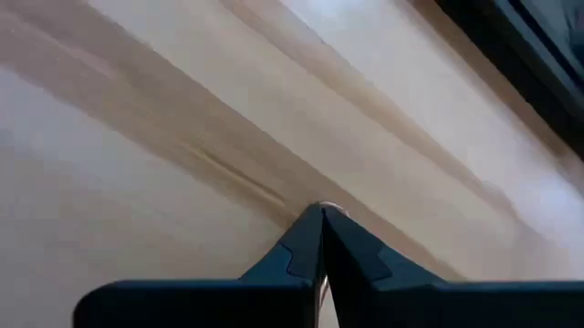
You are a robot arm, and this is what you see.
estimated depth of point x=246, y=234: 9.2 cm
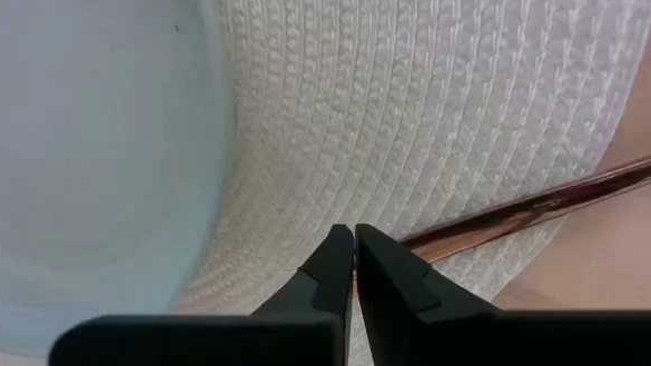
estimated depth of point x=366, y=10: 10.1 cm
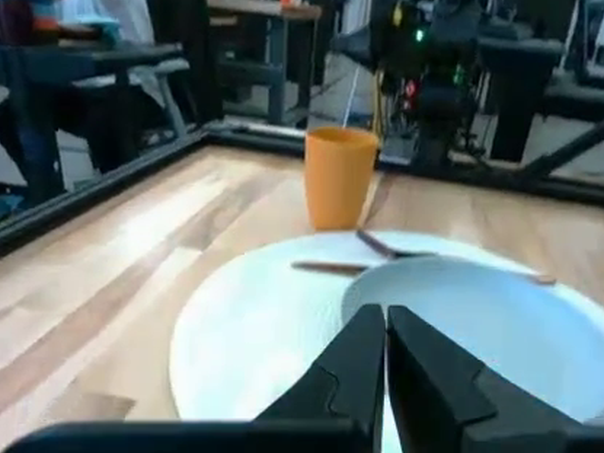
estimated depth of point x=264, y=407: 26.9 cm
